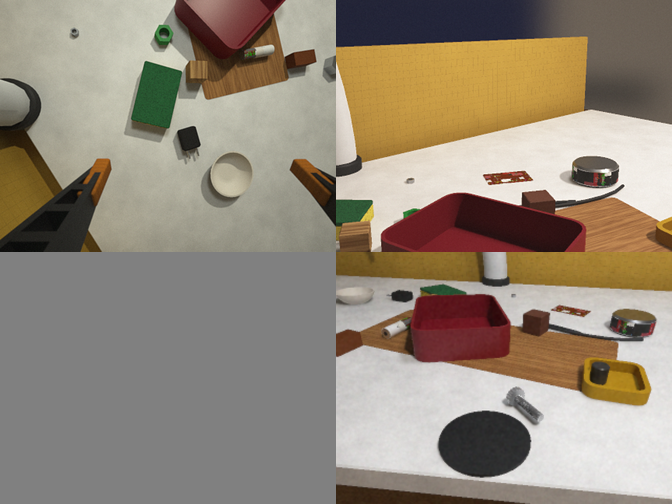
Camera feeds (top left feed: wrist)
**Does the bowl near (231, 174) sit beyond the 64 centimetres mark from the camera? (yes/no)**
no

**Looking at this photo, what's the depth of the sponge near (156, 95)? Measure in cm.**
Its depth is about 34.5 centimetres.

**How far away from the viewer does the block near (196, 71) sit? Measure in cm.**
Estimated at 35.0 centimetres.

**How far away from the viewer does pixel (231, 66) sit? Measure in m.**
About 0.398 metres.

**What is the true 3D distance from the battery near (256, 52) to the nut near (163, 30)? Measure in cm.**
Around 19.7 centimetres, point to point.

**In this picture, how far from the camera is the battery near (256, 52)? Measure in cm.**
I'd estimate 38.4 centimetres.

